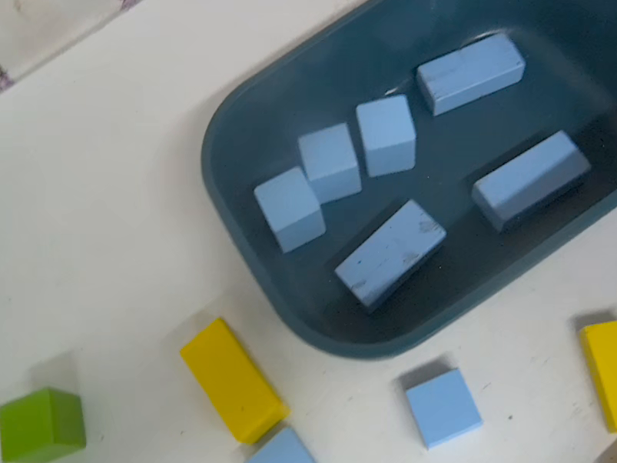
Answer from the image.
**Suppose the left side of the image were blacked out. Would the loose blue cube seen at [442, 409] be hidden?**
No

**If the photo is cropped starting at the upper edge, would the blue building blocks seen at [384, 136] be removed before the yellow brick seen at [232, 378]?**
Yes

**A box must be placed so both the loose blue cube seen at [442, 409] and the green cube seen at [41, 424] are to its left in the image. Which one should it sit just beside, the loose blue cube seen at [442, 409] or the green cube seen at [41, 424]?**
The loose blue cube

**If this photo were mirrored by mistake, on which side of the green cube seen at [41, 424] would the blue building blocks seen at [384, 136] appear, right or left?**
Left

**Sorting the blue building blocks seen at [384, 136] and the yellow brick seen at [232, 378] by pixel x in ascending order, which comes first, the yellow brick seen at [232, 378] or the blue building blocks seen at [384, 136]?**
The yellow brick

